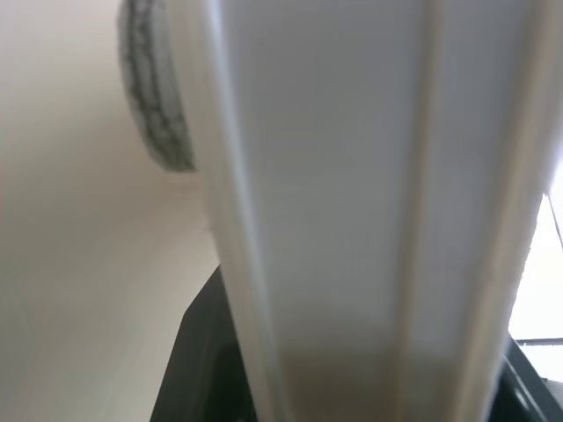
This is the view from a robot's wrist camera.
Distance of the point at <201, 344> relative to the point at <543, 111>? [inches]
2.5in.

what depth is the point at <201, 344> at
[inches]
2.4in.

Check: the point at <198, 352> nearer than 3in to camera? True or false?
True.

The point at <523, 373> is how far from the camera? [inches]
2.5in.

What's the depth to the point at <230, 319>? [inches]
2.5in.

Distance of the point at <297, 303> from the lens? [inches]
2.2in.

